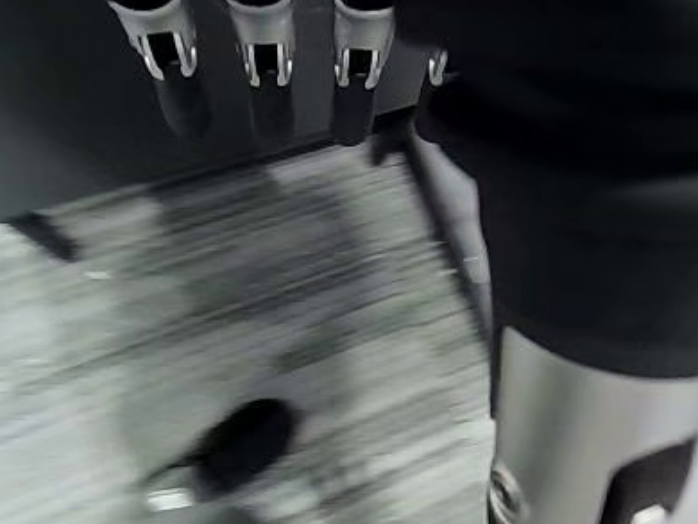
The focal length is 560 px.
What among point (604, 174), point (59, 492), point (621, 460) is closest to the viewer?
point (604, 174)

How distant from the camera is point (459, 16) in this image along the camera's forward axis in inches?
2.40

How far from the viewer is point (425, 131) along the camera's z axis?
0.255ft

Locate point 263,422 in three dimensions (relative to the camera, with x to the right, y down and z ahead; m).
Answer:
(-0.093, 0.174, 0.608)

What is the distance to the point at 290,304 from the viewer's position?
0.647m

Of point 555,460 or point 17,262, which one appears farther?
point 17,262

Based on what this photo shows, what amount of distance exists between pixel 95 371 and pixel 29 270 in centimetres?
13.1

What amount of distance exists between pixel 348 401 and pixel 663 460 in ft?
1.836

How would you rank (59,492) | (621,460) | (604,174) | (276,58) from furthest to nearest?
(59,492)
(276,58)
(621,460)
(604,174)

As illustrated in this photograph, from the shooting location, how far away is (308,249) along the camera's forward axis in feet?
2.177

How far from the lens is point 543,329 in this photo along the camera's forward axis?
0.269 feet

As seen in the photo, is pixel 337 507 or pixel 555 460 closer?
pixel 555 460

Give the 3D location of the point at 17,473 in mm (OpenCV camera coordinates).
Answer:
(-333, 212, 565)

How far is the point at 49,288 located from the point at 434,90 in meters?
0.628

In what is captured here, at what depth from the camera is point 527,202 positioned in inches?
2.69

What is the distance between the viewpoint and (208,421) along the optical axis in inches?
23.88

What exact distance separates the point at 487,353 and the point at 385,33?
57.8cm

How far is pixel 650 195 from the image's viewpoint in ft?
0.197

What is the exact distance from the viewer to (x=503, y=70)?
6.2 cm

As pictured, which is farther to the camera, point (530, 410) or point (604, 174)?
point (530, 410)

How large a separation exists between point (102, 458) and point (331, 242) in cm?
33.7

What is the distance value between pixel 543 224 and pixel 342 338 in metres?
0.589

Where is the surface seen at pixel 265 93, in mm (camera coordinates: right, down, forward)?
(-27, -55, 180)
